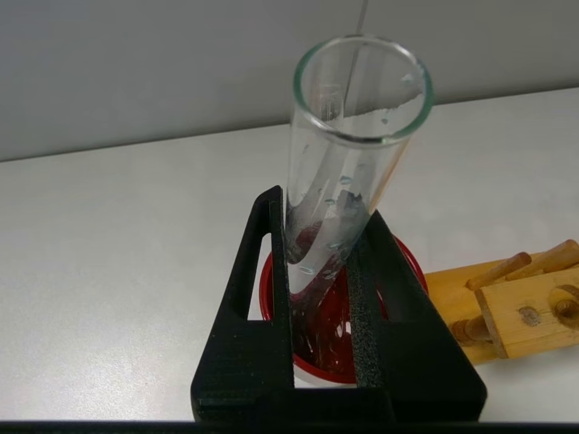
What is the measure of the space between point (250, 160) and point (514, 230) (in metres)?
0.219

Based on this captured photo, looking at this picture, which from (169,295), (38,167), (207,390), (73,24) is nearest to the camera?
(207,390)

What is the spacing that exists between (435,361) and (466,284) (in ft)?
0.725

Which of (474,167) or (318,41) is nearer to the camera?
(318,41)

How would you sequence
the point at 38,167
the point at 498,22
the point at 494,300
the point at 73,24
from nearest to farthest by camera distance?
1. the point at 494,300
2. the point at 73,24
3. the point at 498,22
4. the point at 38,167

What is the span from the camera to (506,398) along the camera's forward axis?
0.256 m

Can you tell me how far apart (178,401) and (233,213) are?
137 millimetres

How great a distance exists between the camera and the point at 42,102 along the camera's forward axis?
0.275 meters

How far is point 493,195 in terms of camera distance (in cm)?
32.3

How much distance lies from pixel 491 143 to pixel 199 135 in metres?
0.258

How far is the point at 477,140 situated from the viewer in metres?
0.348

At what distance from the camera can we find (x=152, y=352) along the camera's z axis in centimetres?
25.7

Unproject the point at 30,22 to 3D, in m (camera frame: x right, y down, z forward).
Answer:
(-0.153, -0.115, 0.223)

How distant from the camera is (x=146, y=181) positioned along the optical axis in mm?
315

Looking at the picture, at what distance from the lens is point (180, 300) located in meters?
0.273

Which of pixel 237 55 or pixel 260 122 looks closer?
pixel 237 55

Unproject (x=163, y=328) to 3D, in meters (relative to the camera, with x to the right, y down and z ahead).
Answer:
(-0.086, 0.076, 0.264)

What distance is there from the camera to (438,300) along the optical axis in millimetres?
265

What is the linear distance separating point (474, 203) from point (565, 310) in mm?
133

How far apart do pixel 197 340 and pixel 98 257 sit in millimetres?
99

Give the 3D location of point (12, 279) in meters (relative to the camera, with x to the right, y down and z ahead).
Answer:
(-0.200, 0.045, 0.274)

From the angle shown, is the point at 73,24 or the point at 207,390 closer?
the point at 207,390

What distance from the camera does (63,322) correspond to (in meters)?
0.262
